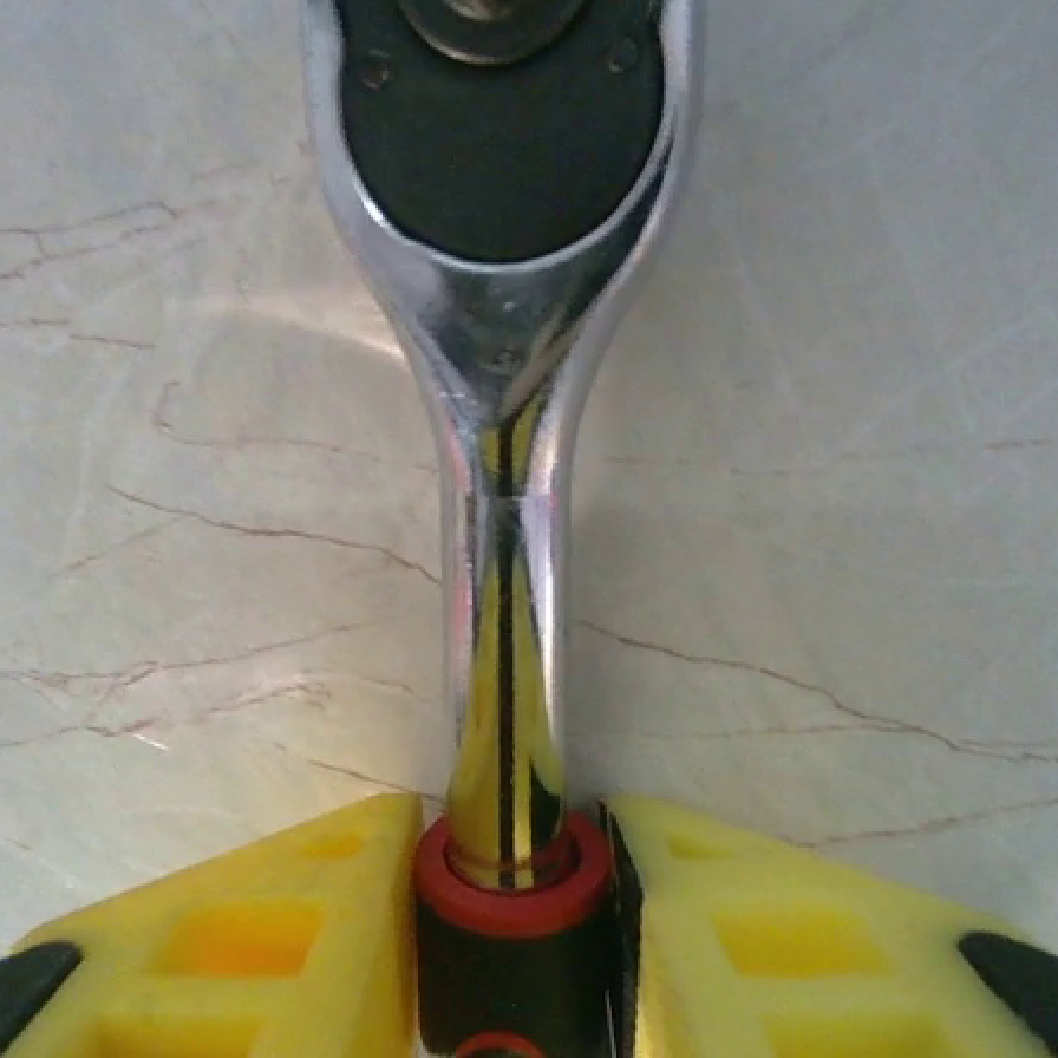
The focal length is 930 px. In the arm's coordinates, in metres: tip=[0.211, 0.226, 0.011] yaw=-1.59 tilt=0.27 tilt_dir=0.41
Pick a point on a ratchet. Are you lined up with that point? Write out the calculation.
Ratchet: pixel (501, 397)
Where the gripper would land: (516, 844)
Gap right in the image ≈ 0.001 m
Gap up in the image ≈ 0.046 m
Image right, in the arm's axes = (cos(yaw), sin(yaw)) = (cos(-1.59), sin(-1.59)) = (-0.019, -1.000)
Image up, in the arm's axes = (-sin(yaw), cos(yaw)) = (1.000, -0.019)
Move = gap right * image right + gap up * image up = 0.001 * (-0.019, -1.000) + 0.046 * (1.000, -0.019) = (0.046, -0.002) m
Goal = tip + move = (0.211, 0.226) + (0.046, -0.002) = (0.257, 0.224) m
Distance to move = sqrt(0.046^2 + (-0.002)^2) = 0.046 m
Lined up (within 0.02 m)? 0.046 >= 0.02, so no
